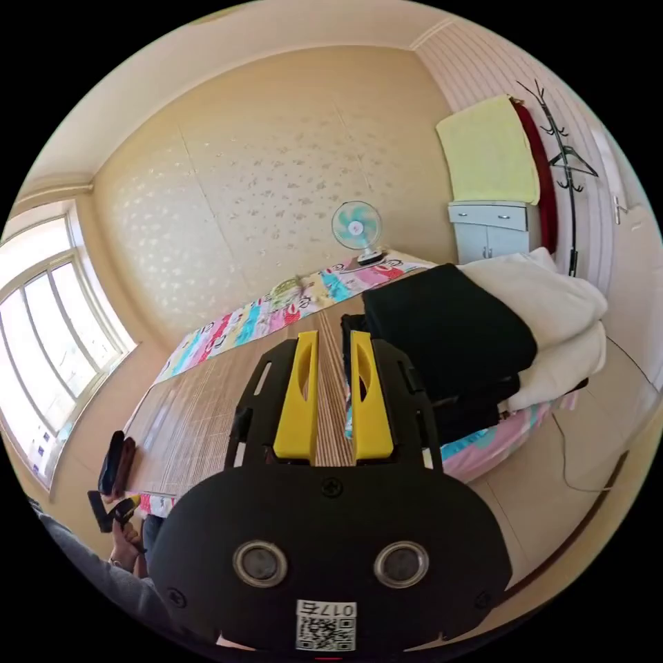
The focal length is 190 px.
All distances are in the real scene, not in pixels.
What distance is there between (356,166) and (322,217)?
1.665 feet

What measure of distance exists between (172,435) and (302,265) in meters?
1.476

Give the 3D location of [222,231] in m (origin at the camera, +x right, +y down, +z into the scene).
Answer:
(-0.916, -0.898, 1.309)

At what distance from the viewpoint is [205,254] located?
1.392 m

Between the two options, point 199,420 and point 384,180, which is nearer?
point 199,420

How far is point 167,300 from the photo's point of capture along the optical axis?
1.570m

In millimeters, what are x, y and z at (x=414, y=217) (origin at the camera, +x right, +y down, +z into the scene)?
(697, -1042, 1377)

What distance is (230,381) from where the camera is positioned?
83.6cm

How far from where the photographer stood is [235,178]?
1089 millimetres

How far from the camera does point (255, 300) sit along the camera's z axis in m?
1.659

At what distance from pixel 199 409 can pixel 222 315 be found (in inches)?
47.51

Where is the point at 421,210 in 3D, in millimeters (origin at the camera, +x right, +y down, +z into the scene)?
(765, -1105, 1342)

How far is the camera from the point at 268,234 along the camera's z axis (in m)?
1.373

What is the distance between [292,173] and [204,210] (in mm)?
787

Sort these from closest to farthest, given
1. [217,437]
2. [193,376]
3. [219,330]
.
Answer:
[217,437] < [193,376] < [219,330]

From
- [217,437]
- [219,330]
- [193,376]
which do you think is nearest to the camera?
[217,437]

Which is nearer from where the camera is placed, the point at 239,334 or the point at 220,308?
the point at 239,334

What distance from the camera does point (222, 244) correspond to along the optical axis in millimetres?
1365

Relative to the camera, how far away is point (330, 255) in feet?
4.936

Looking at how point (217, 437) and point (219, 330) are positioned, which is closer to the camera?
point (217, 437)

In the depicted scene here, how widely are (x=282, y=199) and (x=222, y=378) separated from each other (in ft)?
4.402

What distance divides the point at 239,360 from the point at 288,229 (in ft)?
3.539

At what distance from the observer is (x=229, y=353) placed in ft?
3.428
